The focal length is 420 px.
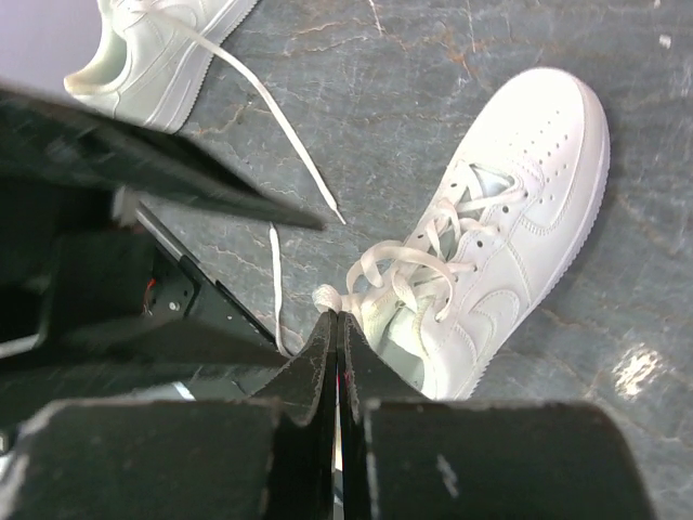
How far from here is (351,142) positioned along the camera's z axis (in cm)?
38.4

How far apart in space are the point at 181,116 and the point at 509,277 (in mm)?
422

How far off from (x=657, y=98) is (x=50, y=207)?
33.8cm

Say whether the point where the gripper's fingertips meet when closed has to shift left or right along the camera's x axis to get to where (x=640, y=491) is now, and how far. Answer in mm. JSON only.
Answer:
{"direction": "right", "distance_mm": 23}

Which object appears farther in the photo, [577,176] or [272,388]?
[577,176]

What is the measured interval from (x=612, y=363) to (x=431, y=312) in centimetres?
14.0

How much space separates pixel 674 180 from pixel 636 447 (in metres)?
0.170

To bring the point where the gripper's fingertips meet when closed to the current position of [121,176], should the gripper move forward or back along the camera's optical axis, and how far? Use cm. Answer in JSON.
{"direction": "back", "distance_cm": 1.9}

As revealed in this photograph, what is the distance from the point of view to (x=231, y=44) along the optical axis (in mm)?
473

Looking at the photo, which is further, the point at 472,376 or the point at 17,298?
the point at 472,376

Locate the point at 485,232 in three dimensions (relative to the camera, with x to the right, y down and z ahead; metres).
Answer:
(0.080, -0.016, 0.241)

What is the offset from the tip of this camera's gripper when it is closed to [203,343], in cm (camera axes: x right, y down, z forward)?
(-5.6, 1.3, 2.4)

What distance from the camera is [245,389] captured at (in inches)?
16.89

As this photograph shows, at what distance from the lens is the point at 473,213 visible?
248mm

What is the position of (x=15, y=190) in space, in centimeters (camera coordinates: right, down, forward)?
(-10.4, -2.2, 13.3)

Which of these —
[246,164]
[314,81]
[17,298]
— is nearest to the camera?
[17,298]

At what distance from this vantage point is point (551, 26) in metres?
0.303

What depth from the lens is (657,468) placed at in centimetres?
25.8

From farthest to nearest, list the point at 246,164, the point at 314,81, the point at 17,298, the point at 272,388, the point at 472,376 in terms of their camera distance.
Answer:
the point at 246,164 → the point at 314,81 → the point at 472,376 → the point at 17,298 → the point at 272,388

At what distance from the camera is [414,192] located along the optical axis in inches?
13.79

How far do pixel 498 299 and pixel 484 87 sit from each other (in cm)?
17.6

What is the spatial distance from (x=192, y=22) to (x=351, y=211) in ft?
0.861

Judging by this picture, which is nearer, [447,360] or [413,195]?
[447,360]

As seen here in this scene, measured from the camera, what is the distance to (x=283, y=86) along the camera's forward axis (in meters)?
0.431

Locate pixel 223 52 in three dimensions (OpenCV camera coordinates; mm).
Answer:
(-133, -228, 461)

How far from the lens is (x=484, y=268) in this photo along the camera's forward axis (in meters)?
0.244

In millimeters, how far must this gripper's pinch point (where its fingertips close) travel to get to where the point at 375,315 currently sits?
93
